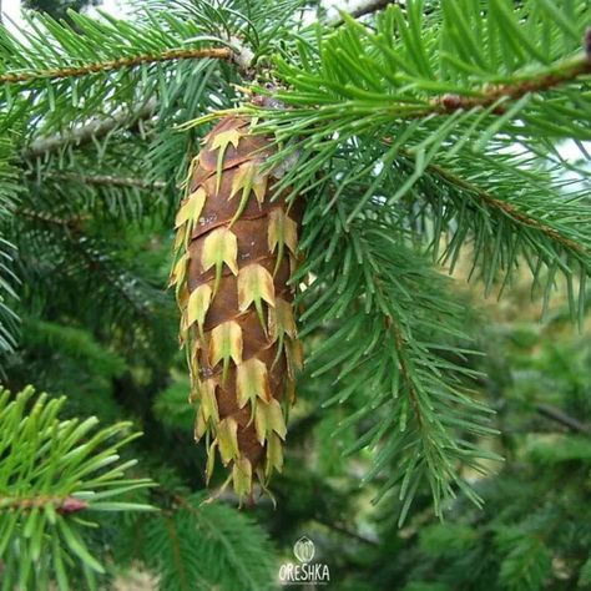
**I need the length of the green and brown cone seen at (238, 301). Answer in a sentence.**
At its longest, the green and brown cone seen at (238, 301) measures roughly 7.7 cm.

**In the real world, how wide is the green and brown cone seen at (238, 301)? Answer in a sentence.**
For the green and brown cone seen at (238, 301), the width is 2.3 cm.

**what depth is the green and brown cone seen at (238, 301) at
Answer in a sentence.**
In camera coordinates, the green and brown cone seen at (238, 301) has a depth of 25.2 cm.

